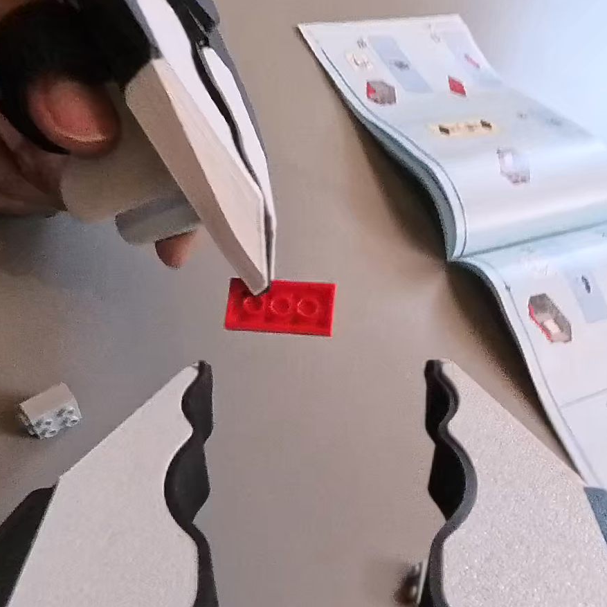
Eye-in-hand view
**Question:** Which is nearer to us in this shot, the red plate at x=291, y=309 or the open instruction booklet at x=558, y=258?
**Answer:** red plate

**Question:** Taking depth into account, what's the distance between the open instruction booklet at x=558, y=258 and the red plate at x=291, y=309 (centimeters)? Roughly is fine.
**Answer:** 19

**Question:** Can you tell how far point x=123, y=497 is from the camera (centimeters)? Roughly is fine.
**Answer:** 9

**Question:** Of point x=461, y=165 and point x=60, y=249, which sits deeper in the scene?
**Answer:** point x=461, y=165

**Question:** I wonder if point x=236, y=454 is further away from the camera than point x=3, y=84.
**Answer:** yes

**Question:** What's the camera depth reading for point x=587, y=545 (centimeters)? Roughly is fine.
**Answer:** 8

